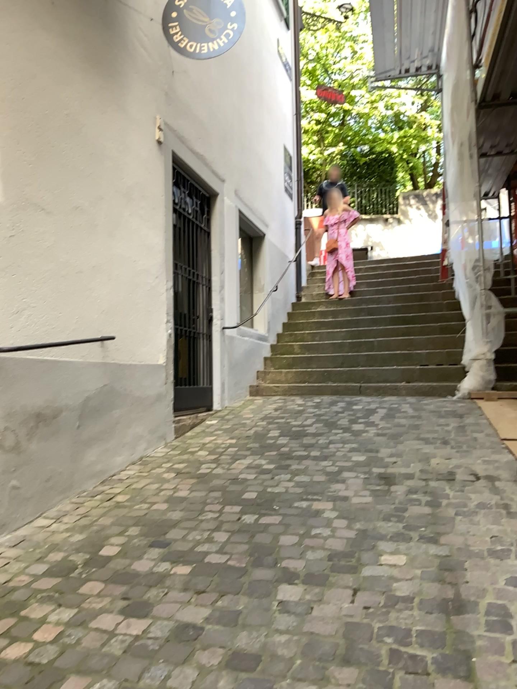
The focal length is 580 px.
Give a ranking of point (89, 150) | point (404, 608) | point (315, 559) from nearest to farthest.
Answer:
point (404, 608)
point (315, 559)
point (89, 150)

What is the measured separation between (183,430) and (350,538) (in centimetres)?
263

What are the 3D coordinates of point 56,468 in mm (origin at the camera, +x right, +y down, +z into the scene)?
(-1070, 663, 3037)

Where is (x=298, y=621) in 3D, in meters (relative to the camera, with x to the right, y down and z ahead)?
(0.12, 0.87, 1.79)

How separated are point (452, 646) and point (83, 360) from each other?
8.02 feet

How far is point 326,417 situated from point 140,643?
326 centimetres

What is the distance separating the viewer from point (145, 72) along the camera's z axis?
4.19 m

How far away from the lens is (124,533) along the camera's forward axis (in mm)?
2596

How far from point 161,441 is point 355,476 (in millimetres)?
1598

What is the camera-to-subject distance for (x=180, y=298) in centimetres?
498

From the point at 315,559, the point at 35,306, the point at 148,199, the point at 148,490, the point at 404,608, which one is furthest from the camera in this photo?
the point at 148,199

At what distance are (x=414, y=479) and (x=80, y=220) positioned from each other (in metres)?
2.37

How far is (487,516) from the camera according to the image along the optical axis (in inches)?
99.3

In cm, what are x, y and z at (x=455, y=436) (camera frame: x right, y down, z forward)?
(134, 64, 394)

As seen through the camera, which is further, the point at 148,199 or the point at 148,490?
the point at 148,199

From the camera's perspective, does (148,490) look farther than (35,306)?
Yes

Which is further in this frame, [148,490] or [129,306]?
[129,306]

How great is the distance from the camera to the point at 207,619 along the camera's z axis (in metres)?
1.84

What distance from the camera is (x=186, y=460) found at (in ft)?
12.3

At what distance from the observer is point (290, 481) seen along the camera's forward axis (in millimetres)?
3172

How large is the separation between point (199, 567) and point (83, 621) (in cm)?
48

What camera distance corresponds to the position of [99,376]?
11.5 feet

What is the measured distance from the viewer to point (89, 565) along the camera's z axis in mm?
2291
